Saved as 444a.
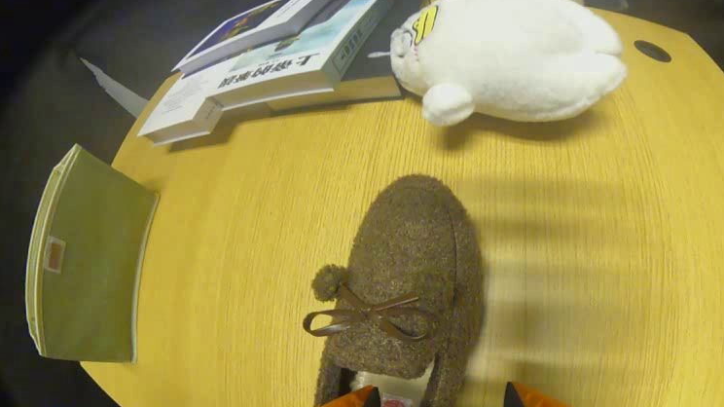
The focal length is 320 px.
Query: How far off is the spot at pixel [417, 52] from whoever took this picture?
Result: ~8.8 in
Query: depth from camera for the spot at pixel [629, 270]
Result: ~6.3 in
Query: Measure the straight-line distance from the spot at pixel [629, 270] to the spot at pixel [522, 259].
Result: ~3.3 in
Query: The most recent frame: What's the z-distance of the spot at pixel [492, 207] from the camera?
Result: ~8.7 in
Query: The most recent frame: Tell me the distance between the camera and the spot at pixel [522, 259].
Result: ~7.7 in
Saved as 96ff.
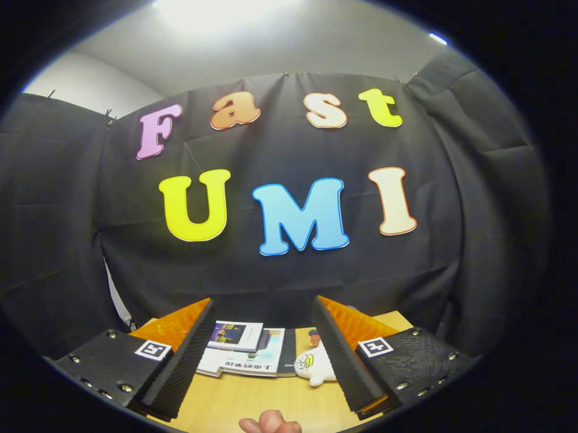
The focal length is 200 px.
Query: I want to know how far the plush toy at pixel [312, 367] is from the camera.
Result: ~14.0 in
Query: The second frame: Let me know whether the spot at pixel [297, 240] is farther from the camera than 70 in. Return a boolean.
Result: False
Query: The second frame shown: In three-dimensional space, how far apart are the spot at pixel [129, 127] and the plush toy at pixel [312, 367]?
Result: ~62.5 in
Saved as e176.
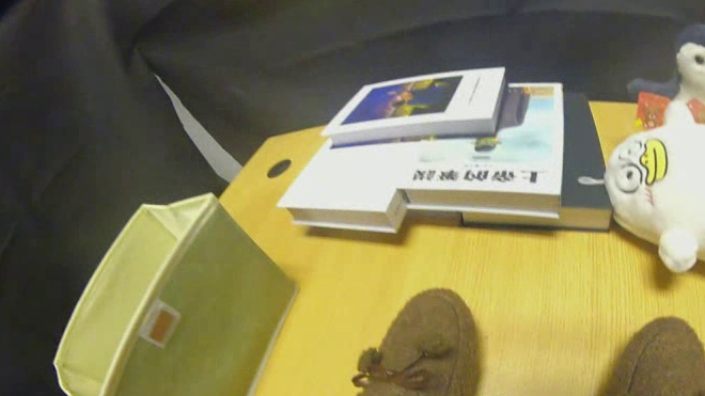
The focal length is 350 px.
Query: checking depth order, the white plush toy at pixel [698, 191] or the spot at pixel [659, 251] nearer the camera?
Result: The white plush toy at pixel [698, 191]
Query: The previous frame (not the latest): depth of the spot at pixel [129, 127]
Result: ~31.9 in
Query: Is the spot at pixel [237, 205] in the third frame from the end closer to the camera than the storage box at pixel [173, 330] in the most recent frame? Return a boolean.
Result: False
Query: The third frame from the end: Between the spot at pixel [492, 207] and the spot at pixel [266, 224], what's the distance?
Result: ~8.0 in
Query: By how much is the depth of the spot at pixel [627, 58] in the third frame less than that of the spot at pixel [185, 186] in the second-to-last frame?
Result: 14.6 in
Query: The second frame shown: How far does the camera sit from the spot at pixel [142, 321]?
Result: ~29.1 in
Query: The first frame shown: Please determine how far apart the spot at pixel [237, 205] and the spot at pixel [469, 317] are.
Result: ~10.5 in
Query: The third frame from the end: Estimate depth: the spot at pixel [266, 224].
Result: ~11.7 in
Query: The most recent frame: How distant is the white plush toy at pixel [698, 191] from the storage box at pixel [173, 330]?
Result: ~18.2 in
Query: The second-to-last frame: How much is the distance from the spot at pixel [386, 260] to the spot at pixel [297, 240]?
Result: ~15.4 in
